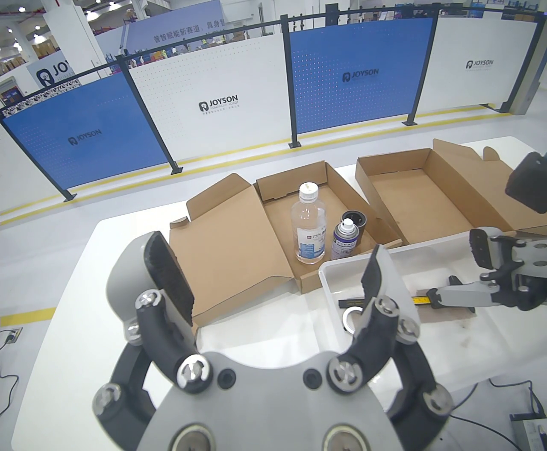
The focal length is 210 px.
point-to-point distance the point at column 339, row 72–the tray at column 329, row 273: 245.4 cm
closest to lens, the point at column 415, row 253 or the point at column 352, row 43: the point at column 415, row 253
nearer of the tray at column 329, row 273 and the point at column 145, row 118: the tray at column 329, row 273
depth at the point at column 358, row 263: 34.3 cm
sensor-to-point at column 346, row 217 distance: 43.6 cm
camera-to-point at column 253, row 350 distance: 35.5 cm
